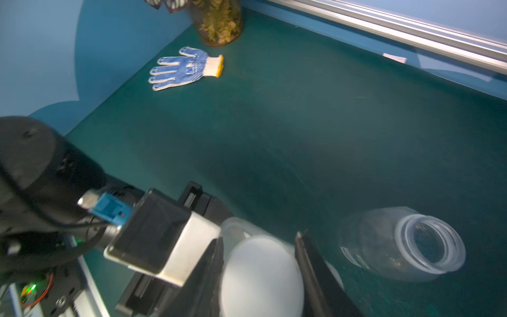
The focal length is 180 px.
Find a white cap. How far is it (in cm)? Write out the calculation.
Location: (261, 274)
Edge pixels: (221, 275), (301, 275)
Size in the image = 301 - 221 = 80 px
Physical size ≈ 3.4 cm
Distance from the camera = focal length · physical size / size in the image = 180 · 3.4 / 80 = 7.7 cm
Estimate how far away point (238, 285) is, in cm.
7.4
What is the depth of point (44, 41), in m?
0.417
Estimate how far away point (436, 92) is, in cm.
37.3
